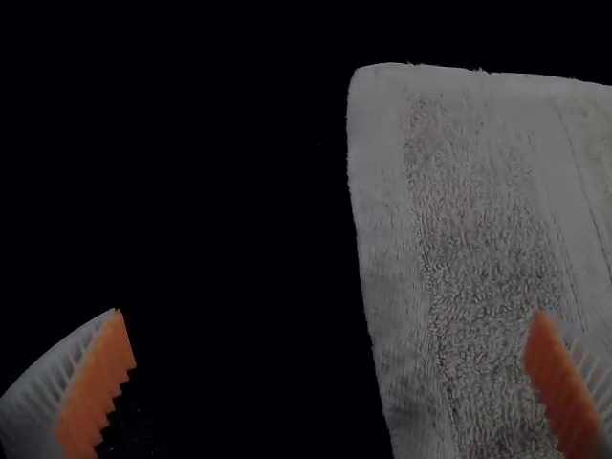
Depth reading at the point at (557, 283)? That's 15.6cm.
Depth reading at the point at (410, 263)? That's 15.7cm.
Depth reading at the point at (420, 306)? That's 15.1cm.
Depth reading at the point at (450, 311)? That's 15.1cm.
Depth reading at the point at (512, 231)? That's 16.2cm.
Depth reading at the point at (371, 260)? That's 15.7cm.
